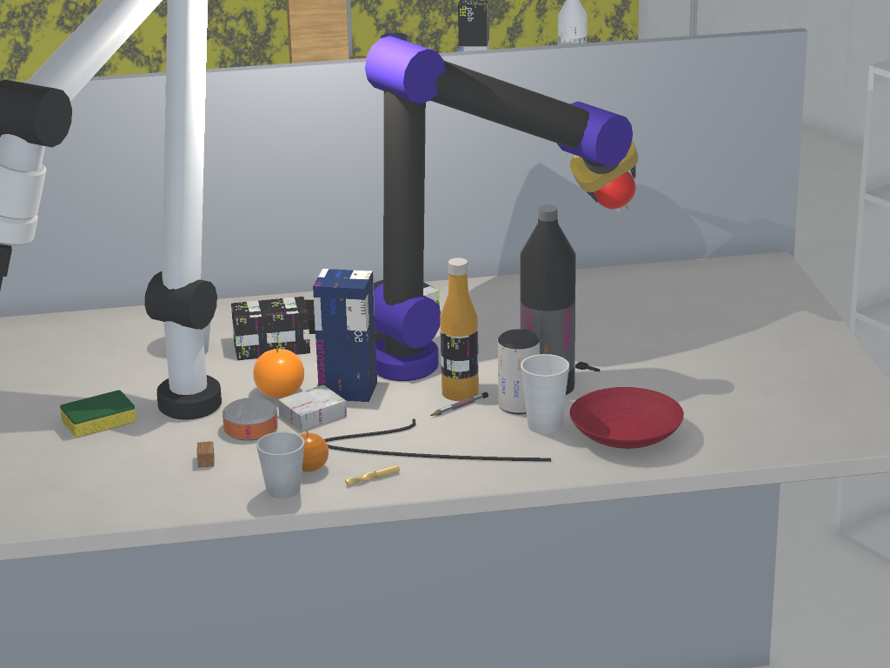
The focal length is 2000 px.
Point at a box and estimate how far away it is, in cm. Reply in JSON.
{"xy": [346, 332], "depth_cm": 316.7}
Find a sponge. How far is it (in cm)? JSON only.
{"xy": [97, 413], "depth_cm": 313.6}
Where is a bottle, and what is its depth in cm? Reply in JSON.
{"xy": [459, 337], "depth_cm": 316.3}
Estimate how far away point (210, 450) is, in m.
3.031
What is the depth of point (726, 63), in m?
3.543
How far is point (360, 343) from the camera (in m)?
3.171
